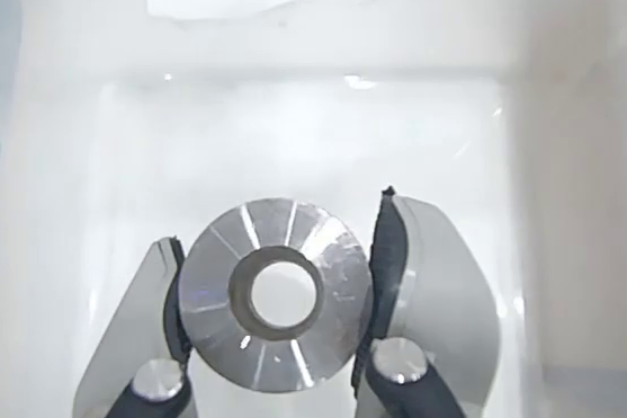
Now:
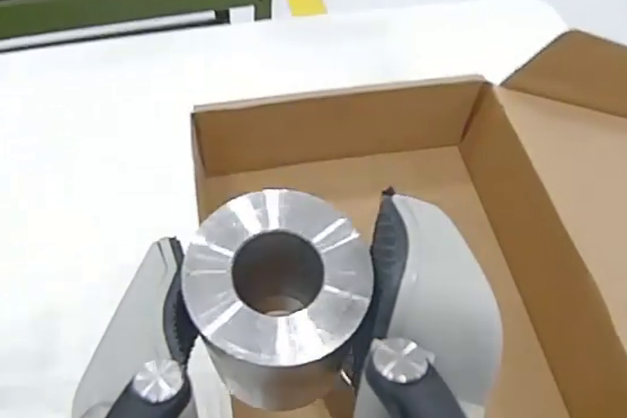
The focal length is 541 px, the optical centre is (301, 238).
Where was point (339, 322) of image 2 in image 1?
moved
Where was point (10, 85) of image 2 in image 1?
out of view
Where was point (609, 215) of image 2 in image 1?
out of view
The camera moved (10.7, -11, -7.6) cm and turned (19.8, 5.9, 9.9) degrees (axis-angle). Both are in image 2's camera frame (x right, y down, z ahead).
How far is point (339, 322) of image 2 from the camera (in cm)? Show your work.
In image 1: it moved, so can't triangulate
Estimated depth ≈ 10.9 cm
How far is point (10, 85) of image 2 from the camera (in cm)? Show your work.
In image 1: out of view, so can't triangulate
Estimated depth ≈ 46.0 cm
